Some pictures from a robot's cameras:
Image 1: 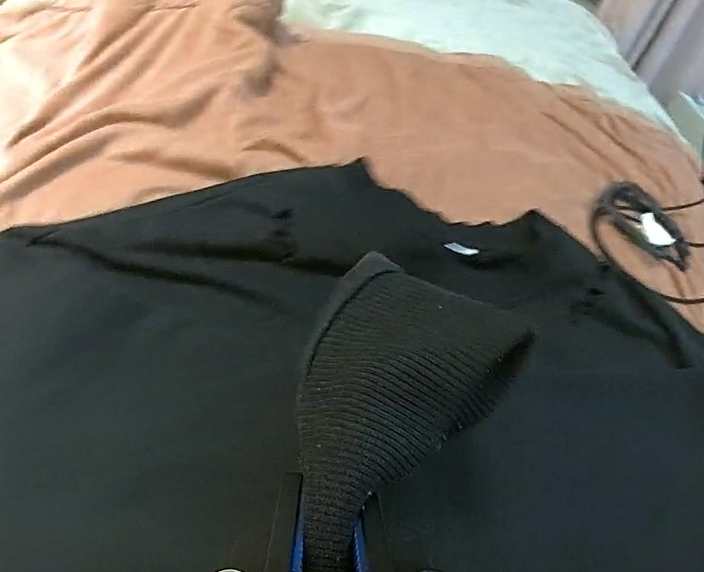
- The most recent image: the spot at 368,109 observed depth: 40.9 cm.
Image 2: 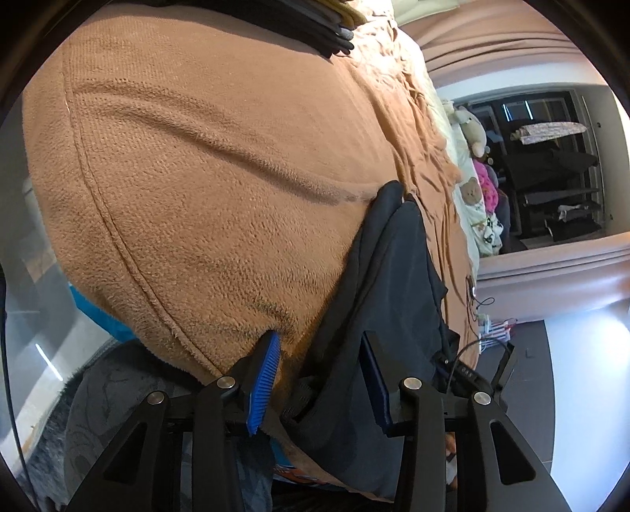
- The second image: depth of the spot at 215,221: 8.6 cm.
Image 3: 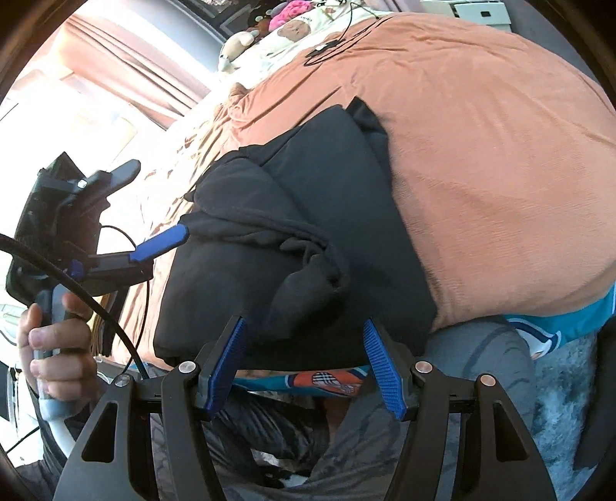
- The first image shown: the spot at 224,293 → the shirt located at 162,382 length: 6.5 cm.
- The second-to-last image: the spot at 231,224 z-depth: 9.2 cm.
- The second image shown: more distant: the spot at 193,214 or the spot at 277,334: The spot at 277,334.
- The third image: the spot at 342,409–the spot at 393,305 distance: 44.5 cm.
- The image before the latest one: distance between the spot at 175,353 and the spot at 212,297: 2.7 cm.
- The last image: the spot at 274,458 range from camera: 35.2 cm.
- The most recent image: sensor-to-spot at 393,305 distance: 12.5 cm.
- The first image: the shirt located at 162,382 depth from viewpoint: 23.0 cm.
